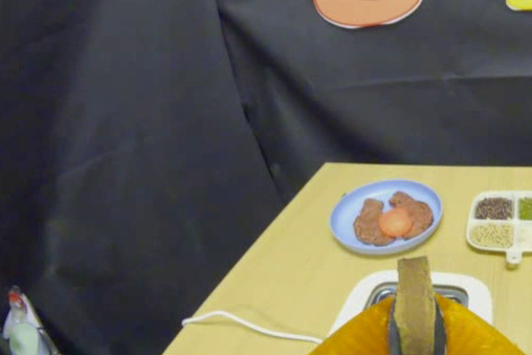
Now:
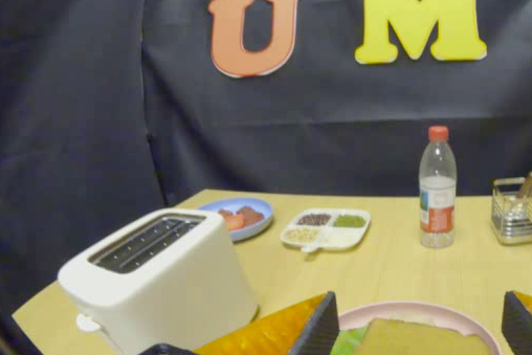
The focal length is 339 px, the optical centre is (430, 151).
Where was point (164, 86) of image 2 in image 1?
[255, 47]
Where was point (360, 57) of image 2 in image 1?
[512, 2]
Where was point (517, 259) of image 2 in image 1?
out of view
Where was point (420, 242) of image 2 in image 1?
out of view
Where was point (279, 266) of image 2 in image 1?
[480, 279]
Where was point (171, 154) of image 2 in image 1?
[273, 122]
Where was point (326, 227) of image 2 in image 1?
[514, 220]
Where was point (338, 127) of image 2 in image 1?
[493, 85]
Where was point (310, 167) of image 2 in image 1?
[457, 131]
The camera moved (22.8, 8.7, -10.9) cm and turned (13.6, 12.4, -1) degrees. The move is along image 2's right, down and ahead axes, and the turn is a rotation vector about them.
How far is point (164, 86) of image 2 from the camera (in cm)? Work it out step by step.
In image 1: (255, 47)
Lens distortion: too large to triangulate
Depth: about 76.5 cm
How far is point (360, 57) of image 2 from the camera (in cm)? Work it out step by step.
In image 1: (512, 2)
Lens distortion: too large to triangulate
Depth: about 88.3 cm
